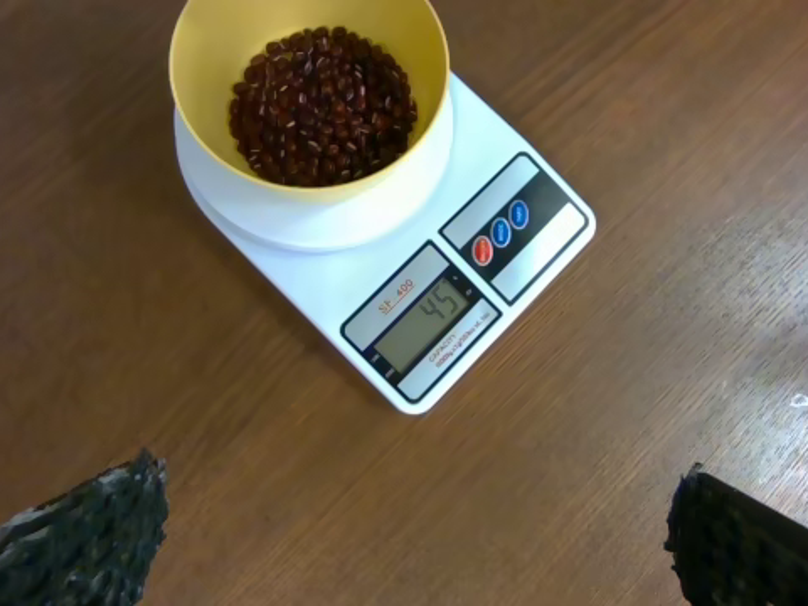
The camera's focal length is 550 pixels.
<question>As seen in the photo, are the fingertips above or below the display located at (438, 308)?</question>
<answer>below</answer>
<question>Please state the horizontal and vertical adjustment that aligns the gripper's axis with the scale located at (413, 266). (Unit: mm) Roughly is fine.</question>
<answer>left 7 and down 36</answer>
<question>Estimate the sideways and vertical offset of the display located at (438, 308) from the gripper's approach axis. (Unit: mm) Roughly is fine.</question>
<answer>right 6 and down 56</answer>
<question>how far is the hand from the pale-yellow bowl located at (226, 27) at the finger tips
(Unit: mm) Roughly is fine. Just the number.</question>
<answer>246</answer>
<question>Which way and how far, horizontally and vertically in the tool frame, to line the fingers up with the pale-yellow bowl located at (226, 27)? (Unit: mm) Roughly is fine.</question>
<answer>left 94 and up 77</answer>
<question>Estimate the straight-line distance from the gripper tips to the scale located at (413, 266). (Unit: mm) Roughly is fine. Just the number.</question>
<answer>199</answer>
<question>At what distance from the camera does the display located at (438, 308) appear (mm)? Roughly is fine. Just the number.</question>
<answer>287</answer>
